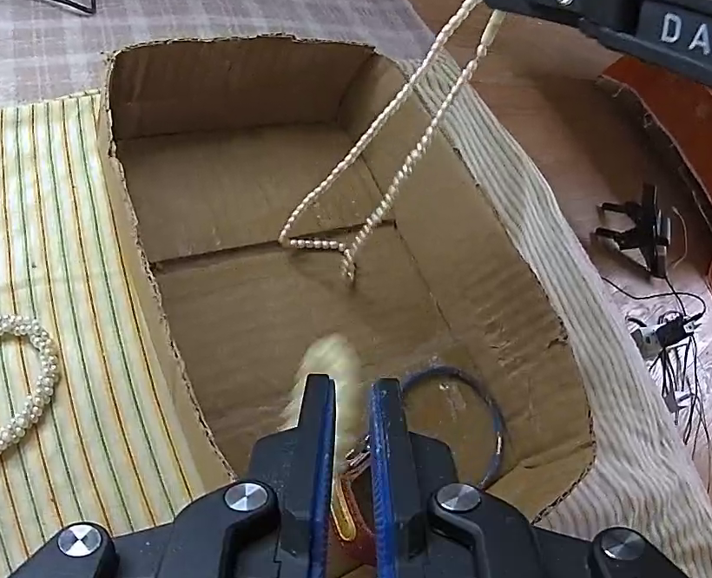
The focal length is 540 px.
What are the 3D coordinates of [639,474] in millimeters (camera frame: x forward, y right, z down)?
(319, 196, 131)

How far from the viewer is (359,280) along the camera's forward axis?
28.9 cm

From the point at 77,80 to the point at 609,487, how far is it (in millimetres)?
418

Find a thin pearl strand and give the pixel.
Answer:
(392, 144)

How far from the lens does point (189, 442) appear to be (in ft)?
0.676

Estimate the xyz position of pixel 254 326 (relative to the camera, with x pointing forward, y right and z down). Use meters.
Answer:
(0.250, -0.048, 0.018)

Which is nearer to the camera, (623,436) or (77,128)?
(77,128)

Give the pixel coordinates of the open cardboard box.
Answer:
(140, 222)

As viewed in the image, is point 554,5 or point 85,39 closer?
point 554,5

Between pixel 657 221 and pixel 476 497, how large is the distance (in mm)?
1119

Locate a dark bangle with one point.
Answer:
(461, 404)

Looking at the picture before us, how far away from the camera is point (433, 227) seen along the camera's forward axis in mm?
301

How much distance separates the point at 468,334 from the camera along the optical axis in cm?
29.4

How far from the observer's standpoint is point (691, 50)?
0.081 meters

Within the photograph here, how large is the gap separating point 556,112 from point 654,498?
1166 millimetres

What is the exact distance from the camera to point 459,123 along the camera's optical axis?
1.318 ft

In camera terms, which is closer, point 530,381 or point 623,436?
point 530,381

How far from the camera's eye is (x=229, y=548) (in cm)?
6.9

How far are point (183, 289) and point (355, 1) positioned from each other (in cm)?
34.7

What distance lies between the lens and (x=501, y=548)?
0.222ft
